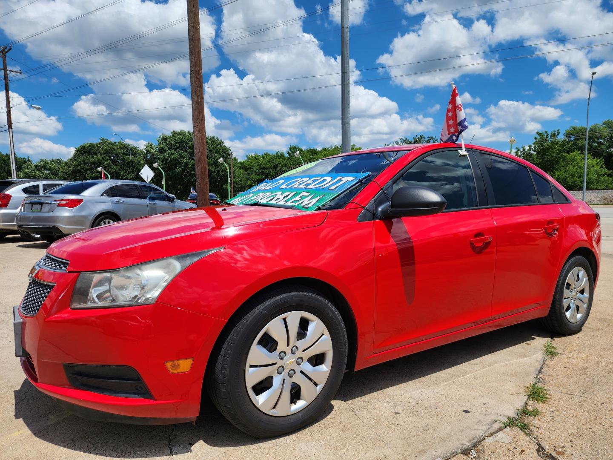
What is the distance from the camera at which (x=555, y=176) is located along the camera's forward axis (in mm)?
50719

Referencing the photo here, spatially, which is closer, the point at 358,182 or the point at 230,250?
the point at 230,250

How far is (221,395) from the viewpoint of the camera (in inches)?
80.0

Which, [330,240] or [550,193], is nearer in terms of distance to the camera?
[330,240]

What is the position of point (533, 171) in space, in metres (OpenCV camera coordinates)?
(1.90, -0.49, 3.72)

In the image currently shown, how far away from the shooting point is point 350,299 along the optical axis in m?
2.39

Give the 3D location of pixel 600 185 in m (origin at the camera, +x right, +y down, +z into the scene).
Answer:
(36.76, -5.52, 55.66)

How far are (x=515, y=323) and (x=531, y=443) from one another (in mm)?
1274

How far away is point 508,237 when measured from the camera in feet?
10.2

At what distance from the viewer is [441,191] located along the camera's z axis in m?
3.00

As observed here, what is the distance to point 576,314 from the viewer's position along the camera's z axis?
3.80 metres

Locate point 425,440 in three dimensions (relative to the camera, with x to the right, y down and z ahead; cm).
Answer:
(60, 105, 222)

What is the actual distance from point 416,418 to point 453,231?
1153mm

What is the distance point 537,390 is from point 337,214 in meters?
1.66

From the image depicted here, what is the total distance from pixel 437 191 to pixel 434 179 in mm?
89

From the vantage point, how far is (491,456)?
208 centimetres

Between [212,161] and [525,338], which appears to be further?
[212,161]

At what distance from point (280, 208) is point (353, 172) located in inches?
22.8

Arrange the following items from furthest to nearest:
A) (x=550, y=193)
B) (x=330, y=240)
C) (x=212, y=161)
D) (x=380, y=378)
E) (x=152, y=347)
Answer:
(x=212, y=161), (x=550, y=193), (x=380, y=378), (x=330, y=240), (x=152, y=347)

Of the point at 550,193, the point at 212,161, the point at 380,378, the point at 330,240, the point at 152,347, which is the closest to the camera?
the point at 152,347

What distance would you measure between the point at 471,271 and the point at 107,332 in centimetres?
218

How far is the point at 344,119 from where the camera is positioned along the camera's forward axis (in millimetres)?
10094

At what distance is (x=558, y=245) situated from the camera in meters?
3.50
